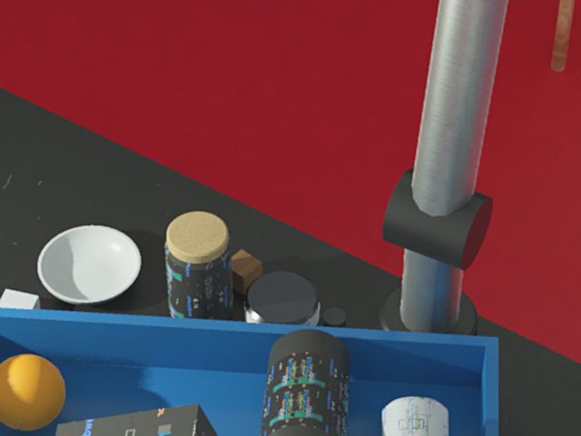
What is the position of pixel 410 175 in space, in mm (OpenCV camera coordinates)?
(126, -44, 1944)

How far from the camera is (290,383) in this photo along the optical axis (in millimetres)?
1914

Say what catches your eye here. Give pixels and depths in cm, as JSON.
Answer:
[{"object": "jar", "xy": [199, 267], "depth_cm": 201.7}, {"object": "bowl", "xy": [89, 264], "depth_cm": 216.2}]

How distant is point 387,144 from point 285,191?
0.773ft

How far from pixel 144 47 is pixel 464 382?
75.75 inches

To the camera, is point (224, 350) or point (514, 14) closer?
point (224, 350)

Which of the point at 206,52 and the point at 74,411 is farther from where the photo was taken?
the point at 206,52

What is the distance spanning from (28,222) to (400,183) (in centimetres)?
51.1

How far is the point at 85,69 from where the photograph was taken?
148.60 inches

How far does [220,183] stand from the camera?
355.4cm

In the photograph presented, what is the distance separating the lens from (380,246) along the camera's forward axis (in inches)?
135.58

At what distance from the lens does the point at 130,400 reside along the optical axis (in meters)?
2.03

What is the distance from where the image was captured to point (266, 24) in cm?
387.2

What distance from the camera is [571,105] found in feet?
12.15

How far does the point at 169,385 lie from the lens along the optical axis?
204.2 cm

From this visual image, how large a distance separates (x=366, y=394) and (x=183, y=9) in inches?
78.61

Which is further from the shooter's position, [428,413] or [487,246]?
[487,246]

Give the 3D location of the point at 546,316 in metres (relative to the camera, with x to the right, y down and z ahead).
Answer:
(0.459, 0.177, 3.329)
